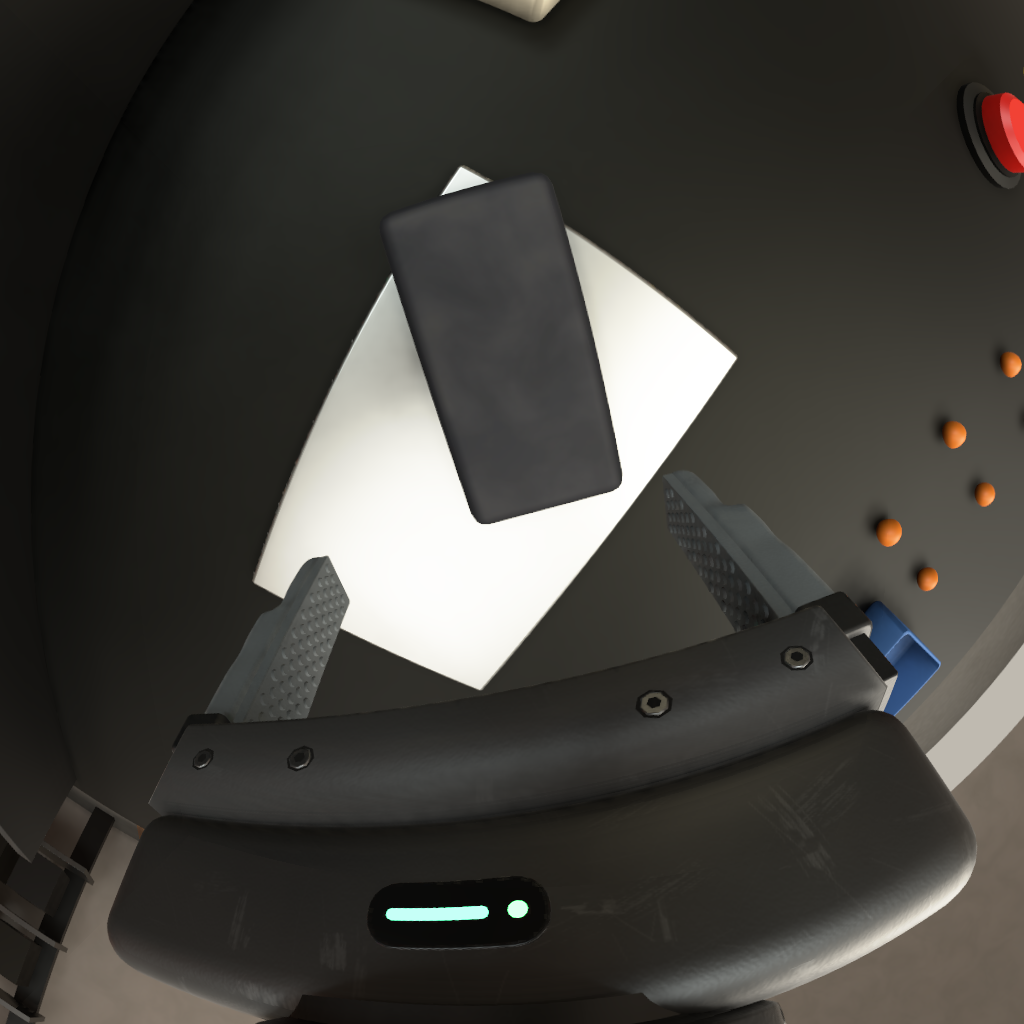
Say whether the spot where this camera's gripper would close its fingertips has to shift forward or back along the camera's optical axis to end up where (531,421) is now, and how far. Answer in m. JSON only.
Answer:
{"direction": "forward", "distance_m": 0.064}

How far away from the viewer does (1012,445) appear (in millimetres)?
277

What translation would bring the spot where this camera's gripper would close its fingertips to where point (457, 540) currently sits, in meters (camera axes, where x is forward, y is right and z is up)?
(0.123, -0.027, -0.007)

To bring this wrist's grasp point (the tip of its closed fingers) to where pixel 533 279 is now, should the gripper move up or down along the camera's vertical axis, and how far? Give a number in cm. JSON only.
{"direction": "up", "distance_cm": 11.0}

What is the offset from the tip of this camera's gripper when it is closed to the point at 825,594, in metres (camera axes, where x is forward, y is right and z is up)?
(-0.074, 0.066, -0.006)

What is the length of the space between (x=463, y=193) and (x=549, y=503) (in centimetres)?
15.1

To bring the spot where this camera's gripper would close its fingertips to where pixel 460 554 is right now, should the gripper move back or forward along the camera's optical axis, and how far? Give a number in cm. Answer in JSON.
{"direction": "forward", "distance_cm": 12.7}

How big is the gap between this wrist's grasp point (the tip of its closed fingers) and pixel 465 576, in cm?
13.8

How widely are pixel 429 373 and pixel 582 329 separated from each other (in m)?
0.071

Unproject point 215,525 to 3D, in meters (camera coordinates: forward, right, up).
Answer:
(0.279, -0.199, -0.009)

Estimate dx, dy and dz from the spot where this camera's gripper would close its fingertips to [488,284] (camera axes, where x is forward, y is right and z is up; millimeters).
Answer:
(37, -5, 107)

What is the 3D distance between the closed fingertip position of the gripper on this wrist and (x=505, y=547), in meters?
0.126

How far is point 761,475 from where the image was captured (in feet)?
0.921

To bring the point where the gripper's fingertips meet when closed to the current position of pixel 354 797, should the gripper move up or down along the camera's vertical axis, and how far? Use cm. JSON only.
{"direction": "down", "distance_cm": 2.7}

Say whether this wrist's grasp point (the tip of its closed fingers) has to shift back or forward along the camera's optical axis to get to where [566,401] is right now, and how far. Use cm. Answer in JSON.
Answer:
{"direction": "forward", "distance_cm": 6.1}

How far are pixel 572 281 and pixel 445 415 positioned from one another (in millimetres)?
83

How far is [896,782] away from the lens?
33mm

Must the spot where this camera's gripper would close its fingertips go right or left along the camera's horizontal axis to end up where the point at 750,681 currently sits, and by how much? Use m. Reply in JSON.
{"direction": "right", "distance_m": 0.036}

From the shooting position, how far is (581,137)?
0.194 meters

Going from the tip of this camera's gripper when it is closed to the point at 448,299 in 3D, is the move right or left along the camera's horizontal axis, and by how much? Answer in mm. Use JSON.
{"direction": "left", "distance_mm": 22}
